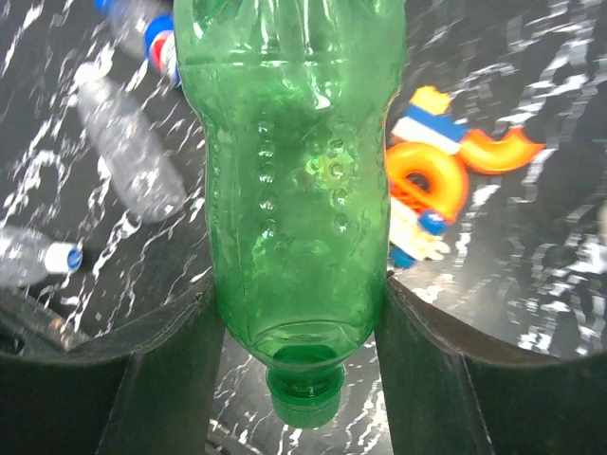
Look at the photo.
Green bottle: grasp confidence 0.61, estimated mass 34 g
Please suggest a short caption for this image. Gripper holding a green plastic bottle
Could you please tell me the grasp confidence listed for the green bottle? 0.61
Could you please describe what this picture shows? A gripper with two dark fingers holds a green plastic bottle upside down above a dark marbled surface, with clear plastic bottles on the left and colourful plastic toy pieces on the right.
Range to the green bottle at (299, 190)? 3.9 in
Looking at this photo, what's the depth of the spot at (372, 318)? 5.0 in
The spot at (284, 393) vs the spot at (198, 38): is the first one farther from the camera? yes
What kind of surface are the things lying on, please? A dark surface with white marble-like veins
